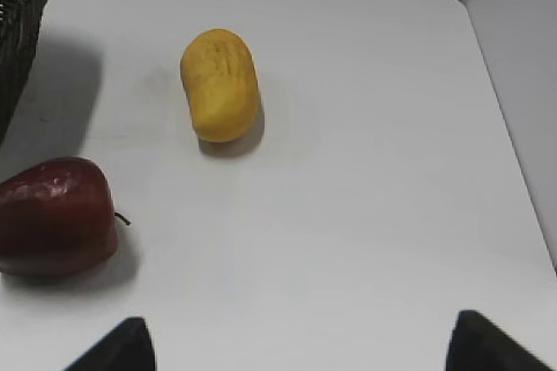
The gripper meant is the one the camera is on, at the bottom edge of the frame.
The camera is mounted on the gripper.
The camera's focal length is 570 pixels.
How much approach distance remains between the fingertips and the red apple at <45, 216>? about 22.9 centimeters
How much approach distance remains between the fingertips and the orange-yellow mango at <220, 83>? about 39.0 centimeters
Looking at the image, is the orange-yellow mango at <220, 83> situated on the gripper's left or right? left
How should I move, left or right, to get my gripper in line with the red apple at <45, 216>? left
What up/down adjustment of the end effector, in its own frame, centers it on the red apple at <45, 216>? down by 5.6 centimeters
